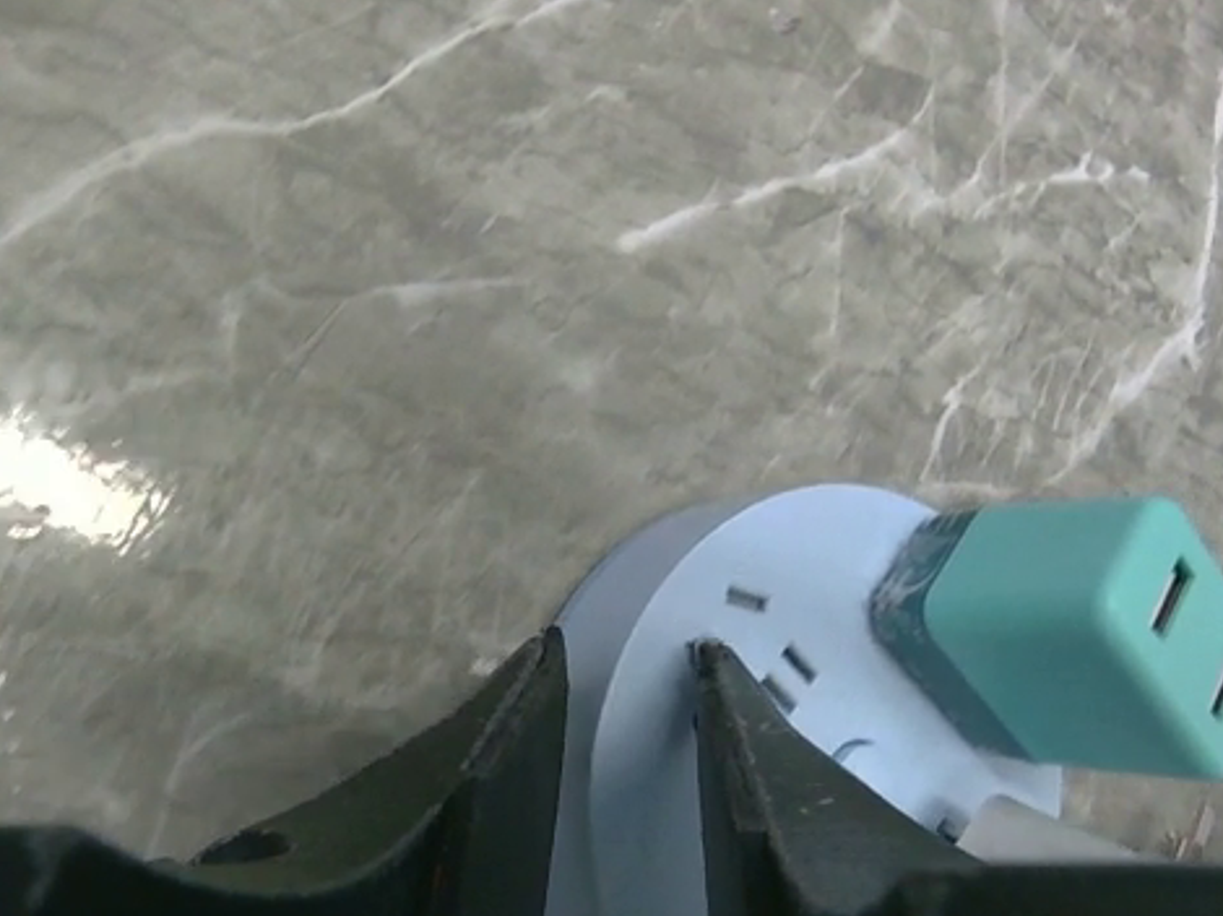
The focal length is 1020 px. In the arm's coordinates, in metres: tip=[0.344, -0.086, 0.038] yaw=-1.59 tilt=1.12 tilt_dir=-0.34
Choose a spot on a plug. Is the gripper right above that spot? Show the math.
Plug: pixel (1075, 631)
Where the gripper would land: (628, 661)
Error right in the picture ≈ 0.044 m
Error up in the picture ≈ 0.004 m
Picture right, in the arm's axes = (cos(yaw), sin(yaw)) = (cos(-1.59), sin(-1.59)) = (-0.019, -1.000)
Picture up, in the arm's axes = (-sin(yaw), cos(yaw)) = (1.000, -0.019)
Move = error right * picture right + error up * picture up = 0.044 * (-0.019, -1.000) + 0.004 * (1.000, -0.019) = (0.003, -0.044) m
Goal = tip + move = (0.344, -0.086) + (0.003, -0.044) = (0.347, -0.130) m
Length of the move = sqrt(0.003^2 + (-0.044)^2) = 0.044 m
Lined up (within 0.02 m)? 0.044 >= 0.02, so no
